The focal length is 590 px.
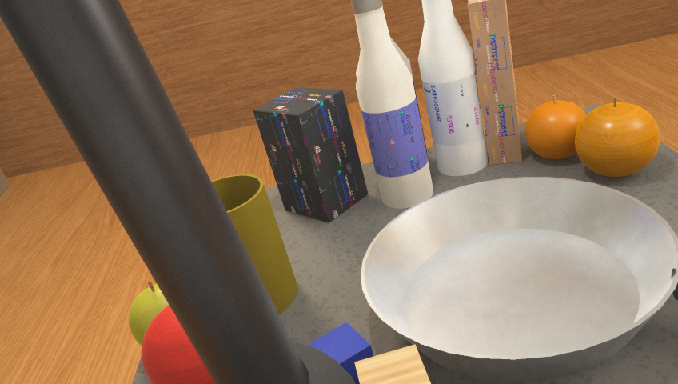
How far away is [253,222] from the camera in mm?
502

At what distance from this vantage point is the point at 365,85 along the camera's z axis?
0.602 metres

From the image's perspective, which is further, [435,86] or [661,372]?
[435,86]

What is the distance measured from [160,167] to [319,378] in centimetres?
13.3

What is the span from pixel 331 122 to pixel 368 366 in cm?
31.6

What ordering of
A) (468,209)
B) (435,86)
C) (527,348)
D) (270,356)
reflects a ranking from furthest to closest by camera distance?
(435,86) → (468,209) → (527,348) → (270,356)

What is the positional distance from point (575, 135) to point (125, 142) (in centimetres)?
52.9

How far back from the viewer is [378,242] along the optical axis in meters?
0.528

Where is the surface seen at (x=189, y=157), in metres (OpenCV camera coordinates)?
(-0.062, -0.014, 0.244)

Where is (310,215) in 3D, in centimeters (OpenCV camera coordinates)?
(-3.3, 2.7, 68.6)

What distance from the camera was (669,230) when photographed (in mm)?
442

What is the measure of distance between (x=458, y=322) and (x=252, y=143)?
2.524 meters

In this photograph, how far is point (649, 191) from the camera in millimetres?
572

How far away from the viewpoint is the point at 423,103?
9.302 feet

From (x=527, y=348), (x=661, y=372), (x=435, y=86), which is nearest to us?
(x=661, y=372)

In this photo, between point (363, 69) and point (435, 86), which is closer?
point (363, 69)

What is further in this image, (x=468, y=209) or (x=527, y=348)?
(x=468, y=209)

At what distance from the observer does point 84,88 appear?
0.717ft

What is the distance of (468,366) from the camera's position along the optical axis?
401 mm

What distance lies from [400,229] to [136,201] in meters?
0.346

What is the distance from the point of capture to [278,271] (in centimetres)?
53.2

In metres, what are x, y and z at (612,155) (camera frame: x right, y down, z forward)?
(0.265, -0.035, 0.574)

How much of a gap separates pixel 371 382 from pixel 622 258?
0.812 feet
